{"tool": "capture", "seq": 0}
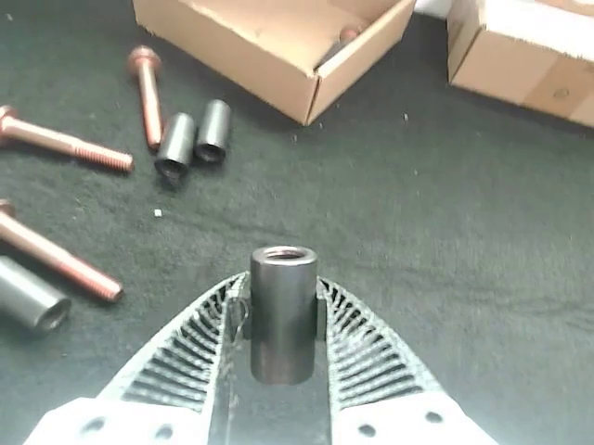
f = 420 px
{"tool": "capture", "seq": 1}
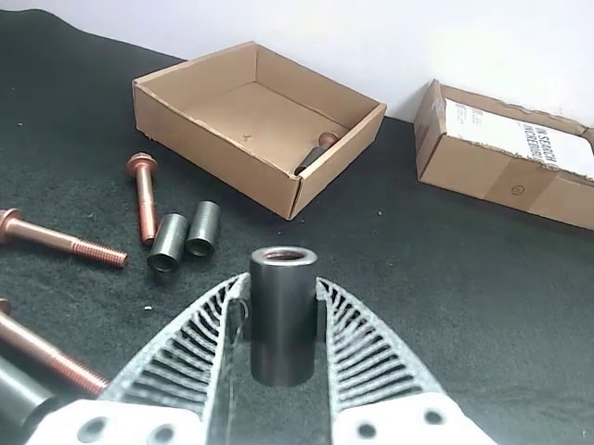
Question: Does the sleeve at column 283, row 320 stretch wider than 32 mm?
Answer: No.

